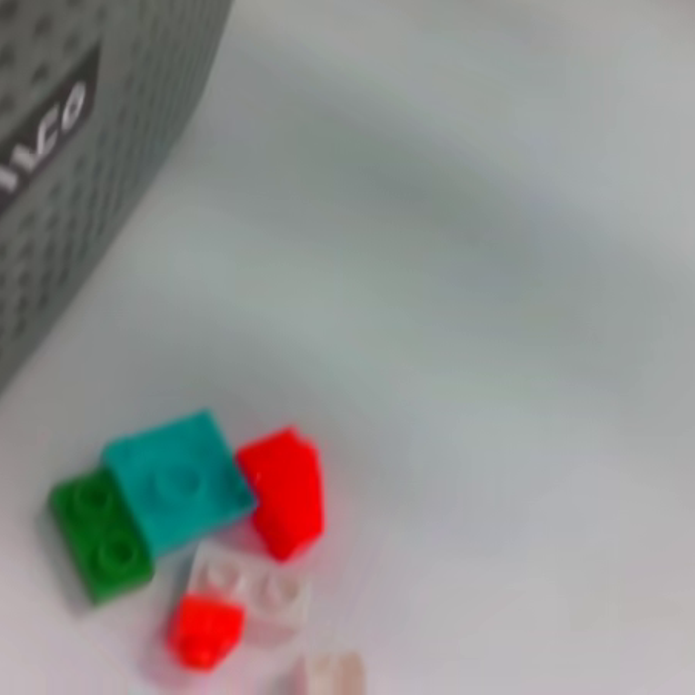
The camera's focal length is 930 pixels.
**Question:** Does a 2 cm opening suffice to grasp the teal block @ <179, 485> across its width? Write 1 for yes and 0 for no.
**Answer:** 0

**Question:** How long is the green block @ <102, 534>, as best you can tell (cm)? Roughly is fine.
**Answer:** approx. 3 cm

